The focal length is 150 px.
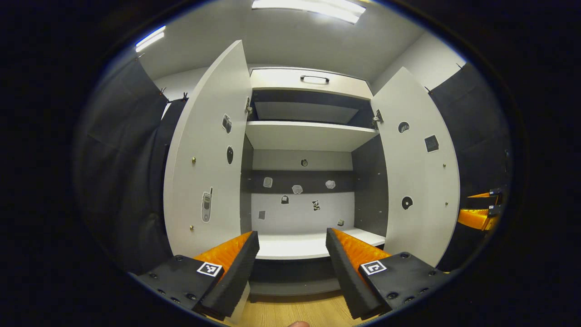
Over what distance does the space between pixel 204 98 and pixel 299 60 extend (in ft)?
8.10

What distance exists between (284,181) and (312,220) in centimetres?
15.4

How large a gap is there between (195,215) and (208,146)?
0.240 ft

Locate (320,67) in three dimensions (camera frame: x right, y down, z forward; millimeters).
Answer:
(491, -1789, 1817)

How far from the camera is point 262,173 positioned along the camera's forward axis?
0.41 m

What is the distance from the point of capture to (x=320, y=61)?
1.73 meters

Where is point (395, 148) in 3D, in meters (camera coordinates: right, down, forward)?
(0.209, -0.037, 0.230)

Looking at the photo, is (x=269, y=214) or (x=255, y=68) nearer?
(x=255, y=68)

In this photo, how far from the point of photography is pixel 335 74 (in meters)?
0.28

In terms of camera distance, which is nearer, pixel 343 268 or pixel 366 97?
pixel 343 268

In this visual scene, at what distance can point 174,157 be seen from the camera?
7.5 centimetres

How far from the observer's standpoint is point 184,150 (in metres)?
0.09

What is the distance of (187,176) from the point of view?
3.54 inches

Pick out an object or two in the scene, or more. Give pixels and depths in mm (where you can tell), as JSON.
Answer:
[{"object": "dark handle", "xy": [314, 79], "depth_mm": 270}, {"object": "white double-door shoe cabinet", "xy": [309, 136]}]

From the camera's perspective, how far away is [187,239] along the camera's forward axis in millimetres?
75

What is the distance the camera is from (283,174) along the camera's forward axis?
0.41m

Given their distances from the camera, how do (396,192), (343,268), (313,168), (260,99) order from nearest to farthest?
(343,268) < (396,192) < (260,99) < (313,168)

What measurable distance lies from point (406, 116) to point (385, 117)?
0.06m
